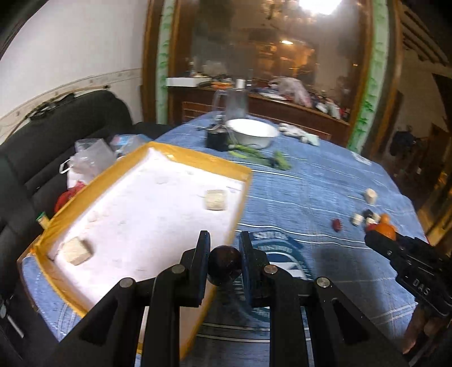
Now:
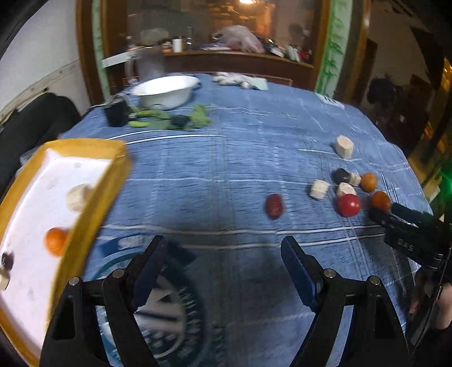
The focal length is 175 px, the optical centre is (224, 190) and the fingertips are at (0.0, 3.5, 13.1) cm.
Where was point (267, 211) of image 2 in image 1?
[333, 227]
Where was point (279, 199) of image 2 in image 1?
[338, 222]
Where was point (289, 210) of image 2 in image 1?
[343, 228]
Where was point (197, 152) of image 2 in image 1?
[291, 187]
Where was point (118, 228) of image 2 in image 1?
[250, 226]
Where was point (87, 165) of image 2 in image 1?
[201, 175]
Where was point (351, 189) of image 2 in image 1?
[374, 222]
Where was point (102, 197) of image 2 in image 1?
[242, 203]
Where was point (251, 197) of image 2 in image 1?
[324, 219]
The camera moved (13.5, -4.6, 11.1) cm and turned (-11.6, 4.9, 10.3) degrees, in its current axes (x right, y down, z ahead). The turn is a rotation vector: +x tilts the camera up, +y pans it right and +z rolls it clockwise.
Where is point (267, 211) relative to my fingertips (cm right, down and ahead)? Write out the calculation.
Same point in image 1: (333, 227)
Lens distortion: too large to triangulate
Depth by eye ≈ 18.0 cm
Right of the camera = (x − centre x) × depth / focal length = (267 − 224) × 18.0 / 175 = 4.4 cm
Down from the camera = (y − centre y) × depth / focal length = (211 − 190) × 18.0 / 175 = 2.2 cm
Offset = (right, down, depth) − fingertips = (4.4, 2.2, 18.0) − (0.0, 3.5, 13.1) = (4.4, -1.3, 4.9) cm
Between the fingers? no
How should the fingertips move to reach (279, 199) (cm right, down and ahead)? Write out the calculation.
Same point in image 1: (338, 222)
Lens distortion: too large to triangulate
Depth by eye ≈ 18.0 cm
Right of the camera ≈ 5.9 cm
Down from the camera ≈ 0.9 cm
Offset = (right, down, depth) − fingertips = (5.9, 0.9, 18.0) − (0.0, 3.5, 13.1) = (5.9, -2.6, 4.9) cm
Between the fingers? no
